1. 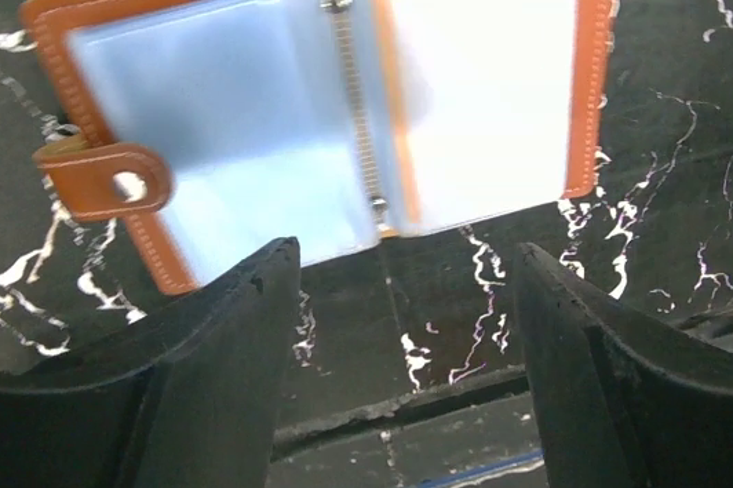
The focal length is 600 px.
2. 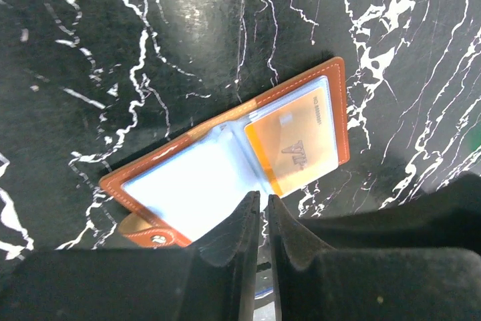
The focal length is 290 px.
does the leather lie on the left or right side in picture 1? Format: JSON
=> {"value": "left"}
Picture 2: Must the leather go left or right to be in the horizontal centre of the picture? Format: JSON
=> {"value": "right"}
